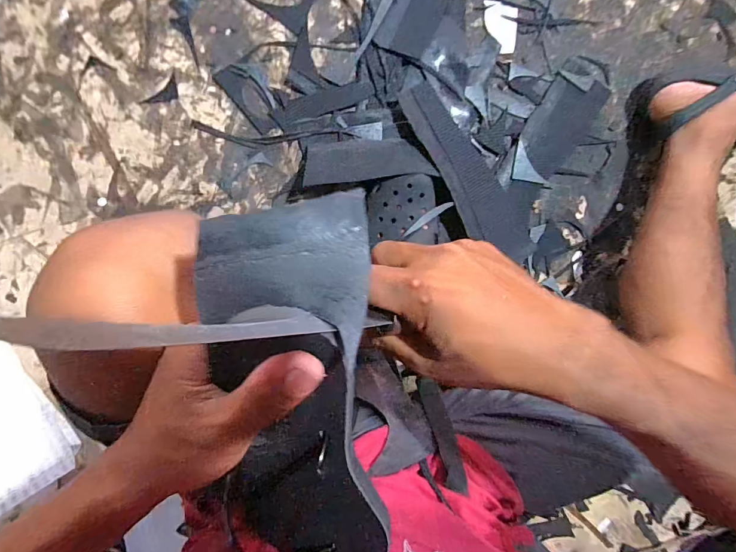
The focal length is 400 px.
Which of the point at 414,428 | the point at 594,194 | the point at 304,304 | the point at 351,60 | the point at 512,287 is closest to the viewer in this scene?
the point at 304,304

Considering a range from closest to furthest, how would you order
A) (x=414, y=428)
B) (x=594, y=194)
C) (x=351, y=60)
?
(x=414, y=428) < (x=351, y=60) < (x=594, y=194)

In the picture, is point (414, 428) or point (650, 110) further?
point (650, 110)

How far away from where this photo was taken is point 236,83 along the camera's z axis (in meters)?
0.549

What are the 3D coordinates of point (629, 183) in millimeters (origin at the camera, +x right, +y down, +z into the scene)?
(380, -134, 579)

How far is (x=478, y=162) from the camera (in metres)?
0.586

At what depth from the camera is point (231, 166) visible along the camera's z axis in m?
0.558

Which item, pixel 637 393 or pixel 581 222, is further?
pixel 581 222

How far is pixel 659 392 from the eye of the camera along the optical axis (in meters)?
0.215

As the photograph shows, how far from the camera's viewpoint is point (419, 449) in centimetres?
43.4

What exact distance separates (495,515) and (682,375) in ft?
0.886

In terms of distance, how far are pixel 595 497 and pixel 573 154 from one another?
0.549 meters

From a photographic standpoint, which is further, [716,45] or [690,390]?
[716,45]

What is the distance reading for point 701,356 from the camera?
437 mm

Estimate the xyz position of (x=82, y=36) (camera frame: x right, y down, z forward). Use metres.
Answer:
(-0.387, -0.324, 0.522)

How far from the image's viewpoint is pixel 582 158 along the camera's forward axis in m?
0.606

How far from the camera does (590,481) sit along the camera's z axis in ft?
2.145

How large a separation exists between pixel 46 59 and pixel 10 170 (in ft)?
0.522

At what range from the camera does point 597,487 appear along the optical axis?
65.2 cm

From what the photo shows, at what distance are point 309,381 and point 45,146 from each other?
0.589 m

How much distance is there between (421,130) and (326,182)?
15.4 cm

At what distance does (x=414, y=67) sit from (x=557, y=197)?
0.291 meters

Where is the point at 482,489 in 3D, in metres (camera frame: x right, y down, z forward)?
(0.122, 0.227, 0.427)
